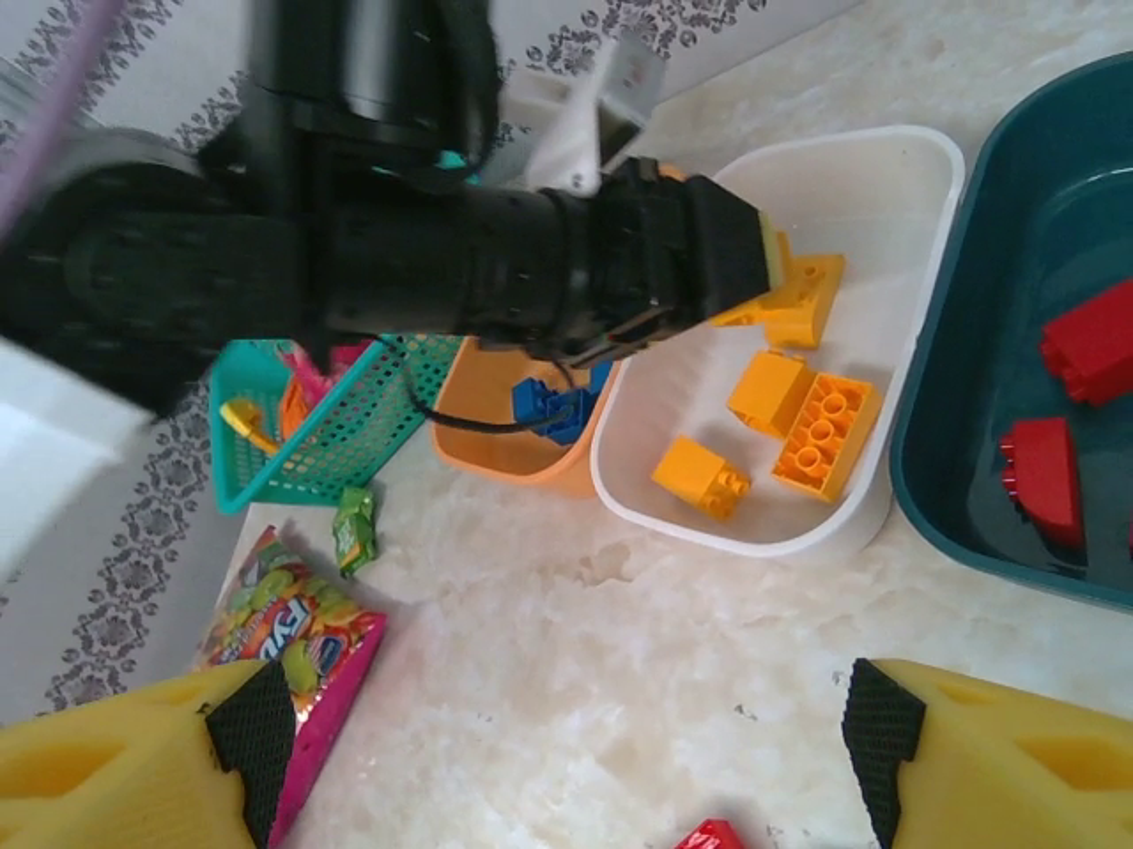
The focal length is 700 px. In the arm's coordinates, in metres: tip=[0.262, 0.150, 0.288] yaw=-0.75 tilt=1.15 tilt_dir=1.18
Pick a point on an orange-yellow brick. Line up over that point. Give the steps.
Orange-yellow brick: pixel (694, 473)
Going straight down, the gripper lands at: (995, 815)
Gap right in the image ~ -0.094 m
Gap up in the image ~ 0.175 m
Image right, in the arm's axes = (cos(yaw), sin(yaw)) = (cos(-0.75), sin(-0.75)) = (0.732, -0.682)
Image up, in the arm's axes = (-sin(yaw), cos(yaw)) = (0.682, 0.732)
Move = gap right * image right + gap up * image up = -0.094 * (0.732, -0.682) + 0.175 * (0.682, 0.732) = (0.051, 0.192) m
Target = tip + move = (0.262, 0.150) + (0.051, 0.192) = (0.313, 0.342) m
Distance to move = sqrt(0.051**2 + 0.192**2) = 0.199 m
Lined up already (within 0.02 m)? 0.199 >= 0.02, so no
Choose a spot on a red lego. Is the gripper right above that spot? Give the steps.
Red lego: pixel (1040, 476)
Going straight down, the gripper lands at: (995, 815)
Gap right in the image ~ 0.061 m
Gap up in the image ~ 0.118 m
Image right, in the arm's axes = (cos(yaw), sin(yaw)) = (cos(-0.75), sin(-0.75)) = (0.732, -0.682)
Image up, in the arm's axes = (-sin(yaw), cos(yaw)) = (0.682, 0.732)
Move = gap right * image right + gap up * image up = 0.061 * (0.732, -0.682) + 0.118 * (0.682, 0.732) = (0.125, 0.045) m
Target = tip + move = (0.262, 0.150) + (0.125, 0.045) = (0.387, 0.195) m
Distance to move = sqrt(0.125**2 + 0.045**2) = 0.133 m
Lined up (within 0.02 m)? 0.133 >= 0.02, so no
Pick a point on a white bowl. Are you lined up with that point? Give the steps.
White bowl: pixel (871, 195)
Going straight down, the gripper lands at: (995, 815)
Gap right in the image ~ 0.039 m (measured in the arm's xy plane; from this camera angle, the point appears left of the landing spot)
Gap up in the image ~ 0.319 m
Image right, in the arm's axes = (cos(yaw), sin(yaw)) = (cos(-0.75), sin(-0.75)) = (0.732, -0.682)
Image up, in the arm's axes = (-sin(yaw), cos(yaw)) = (0.682, 0.732)
Move = gap right * image right + gap up * image up = 0.039 * (0.732, -0.682) + 0.319 * (0.682, 0.732) = (0.246, 0.207) m
Target = tip + move = (0.262, 0.150) + (0.246, 0.207) = (0.508, 0.357) m
Distance to move = sqrt(0.246**2 + 0.207**2) = 0.322 m
Lined up (within 0.02 m)? 0.322 >= 0.02, so no
